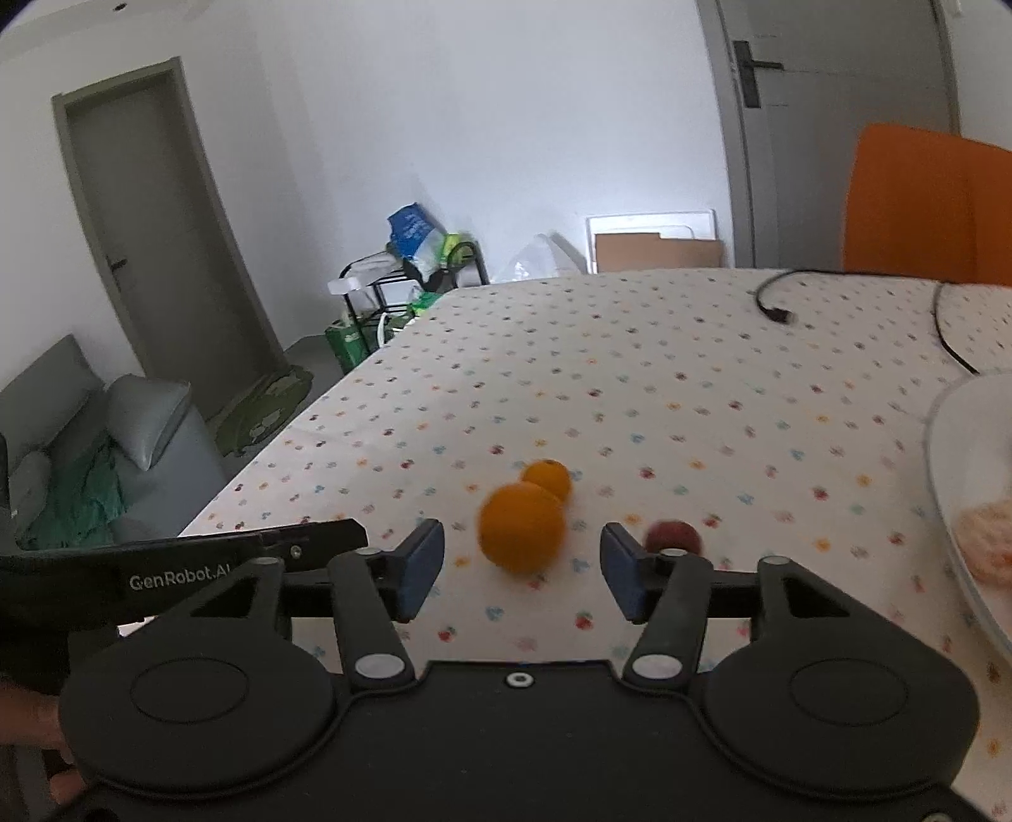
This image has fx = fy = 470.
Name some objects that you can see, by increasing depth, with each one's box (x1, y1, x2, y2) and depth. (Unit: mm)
dark red fruit: [644, 520, 703, 556]; 176 mm
orange fruit: [478, 482, 565, 575]; 179 mm
orange fruit: [521, 460, 572, 505]; 219 mm
black cable: [754, 269, 980, 376]; 321 mm
gray pillow: [108, 375, 192, 471]; 1192 mm
cardboard box: [595, 233, 724, 273]; 1567 mm
blue plastic bag: [389, 203, 445, 283]; 1694 mm
black metal rack: [340, 240, 490, 353]; 1802 mm

